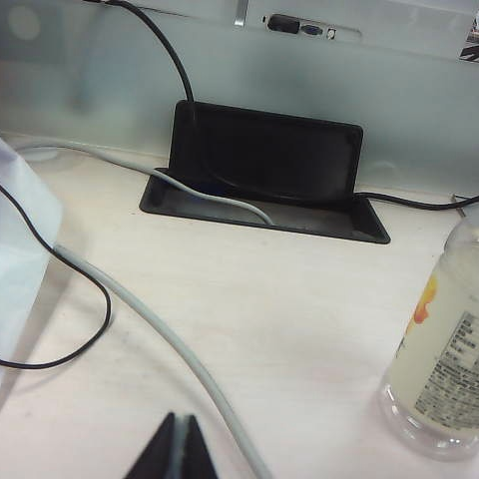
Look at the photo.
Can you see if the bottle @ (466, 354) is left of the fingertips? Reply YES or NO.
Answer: NO
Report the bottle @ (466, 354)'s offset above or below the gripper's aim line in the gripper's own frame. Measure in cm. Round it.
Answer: down by 8 cm
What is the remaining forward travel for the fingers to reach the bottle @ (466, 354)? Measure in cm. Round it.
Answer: about 11 cm
